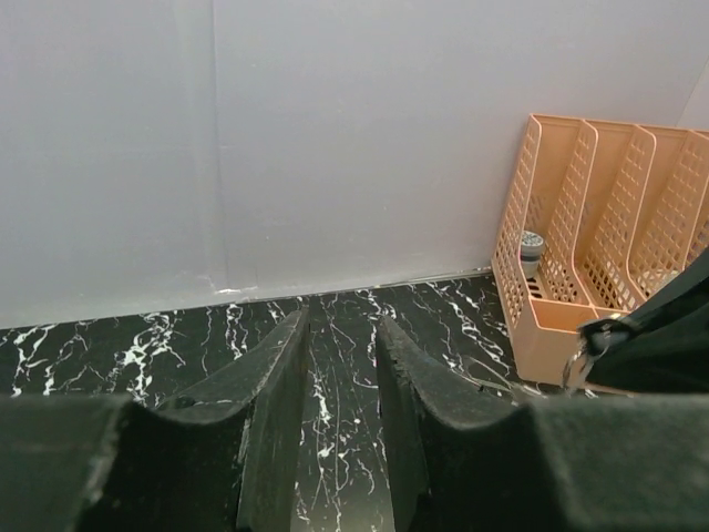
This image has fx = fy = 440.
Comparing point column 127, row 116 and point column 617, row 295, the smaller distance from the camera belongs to point column 127, row 116.
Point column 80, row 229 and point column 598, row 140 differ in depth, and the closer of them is point column 80, row 229.
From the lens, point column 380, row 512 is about 411 mm away.
